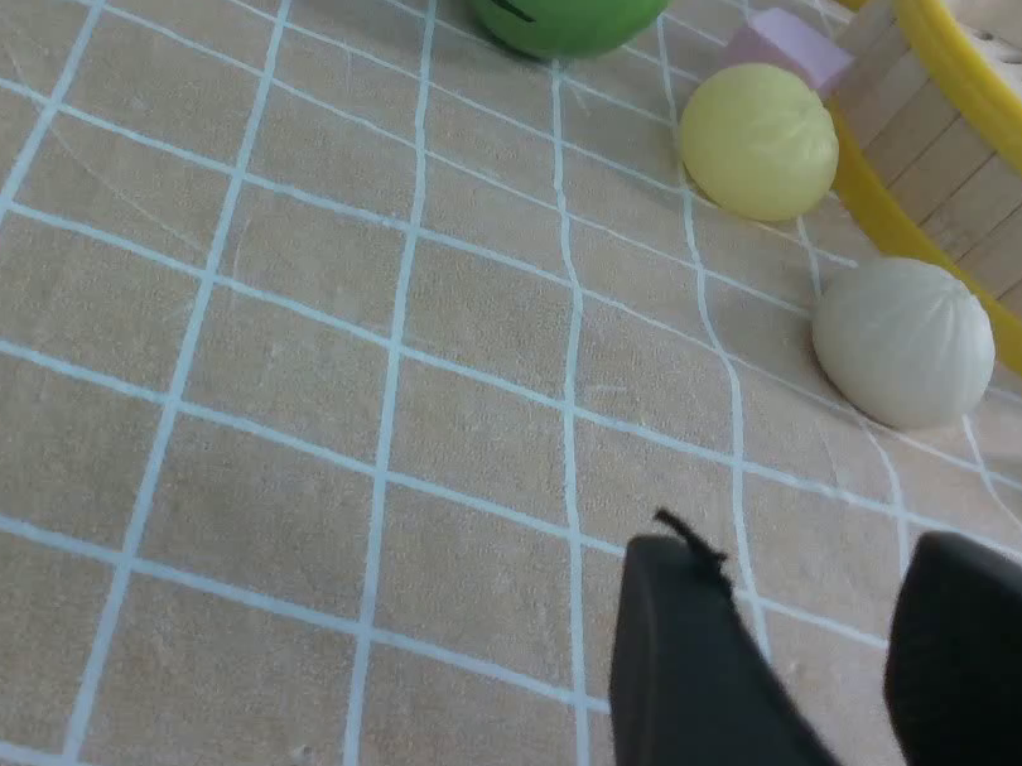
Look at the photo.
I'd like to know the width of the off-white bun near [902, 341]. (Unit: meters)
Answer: 0.054 meters
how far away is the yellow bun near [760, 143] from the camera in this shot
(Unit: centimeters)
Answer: Looks like 36.0 centimeters.
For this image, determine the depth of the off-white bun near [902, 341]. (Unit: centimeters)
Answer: Close to 32.2 centimeters.
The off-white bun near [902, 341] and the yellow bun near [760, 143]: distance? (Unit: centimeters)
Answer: approx 7.7 centimeters
